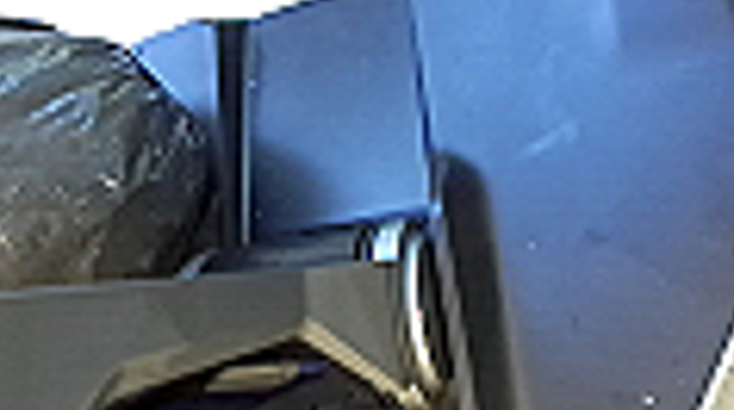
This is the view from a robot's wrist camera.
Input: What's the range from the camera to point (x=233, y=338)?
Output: 215 mm.
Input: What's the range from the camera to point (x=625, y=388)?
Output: 364 mm.
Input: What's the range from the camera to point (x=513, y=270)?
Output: 395 mm.
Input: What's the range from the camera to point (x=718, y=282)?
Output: 358 mm.
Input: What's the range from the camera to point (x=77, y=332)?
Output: 147 mm.
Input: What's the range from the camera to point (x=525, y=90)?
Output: 421 mm.
